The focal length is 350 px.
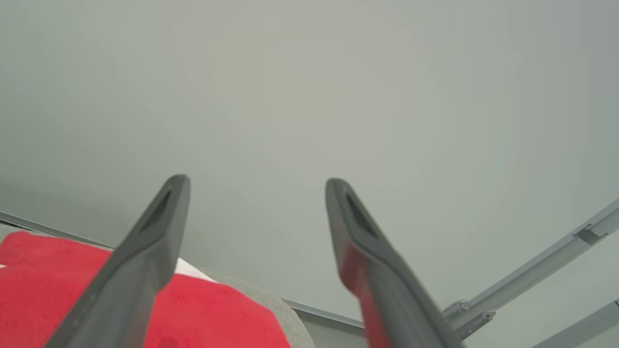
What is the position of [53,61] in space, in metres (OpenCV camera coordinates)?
(-0.302, -0.134, 0.367)

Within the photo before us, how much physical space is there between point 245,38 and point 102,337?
0.40m

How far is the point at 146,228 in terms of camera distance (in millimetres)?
82

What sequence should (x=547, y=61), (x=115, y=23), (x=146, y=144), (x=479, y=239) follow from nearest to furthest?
(x=115, y=23) < (x=146, y=144) < (x=547, y=61) < (x=479, y=239)

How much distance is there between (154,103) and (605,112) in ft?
2.23

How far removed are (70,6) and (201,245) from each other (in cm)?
43.2

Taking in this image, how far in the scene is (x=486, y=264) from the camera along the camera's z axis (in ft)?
2.60

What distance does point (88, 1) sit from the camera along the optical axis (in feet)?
1.11

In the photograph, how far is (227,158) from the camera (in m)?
0.52

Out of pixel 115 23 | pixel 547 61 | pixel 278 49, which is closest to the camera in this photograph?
pixel 115 23

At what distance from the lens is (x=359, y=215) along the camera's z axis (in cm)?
9.4

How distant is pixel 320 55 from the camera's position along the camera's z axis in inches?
17.55

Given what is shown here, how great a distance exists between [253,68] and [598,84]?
512 millimetres

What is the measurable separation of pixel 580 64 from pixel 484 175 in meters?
0.21

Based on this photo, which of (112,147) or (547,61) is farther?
(547,61)

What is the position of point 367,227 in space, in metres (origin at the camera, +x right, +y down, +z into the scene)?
(0.014, 0.013, 0.090)

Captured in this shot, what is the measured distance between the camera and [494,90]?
53.5 cm

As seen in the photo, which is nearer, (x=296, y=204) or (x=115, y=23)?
(x=115, y=23)

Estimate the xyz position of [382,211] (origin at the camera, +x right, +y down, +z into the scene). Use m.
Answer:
(0.129, 0.068, 0.656)

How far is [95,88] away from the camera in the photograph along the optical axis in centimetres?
39.9

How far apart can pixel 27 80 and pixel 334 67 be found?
1.261ft

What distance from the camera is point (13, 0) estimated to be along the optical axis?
1.039 ft

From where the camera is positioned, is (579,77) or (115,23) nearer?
(115,23)
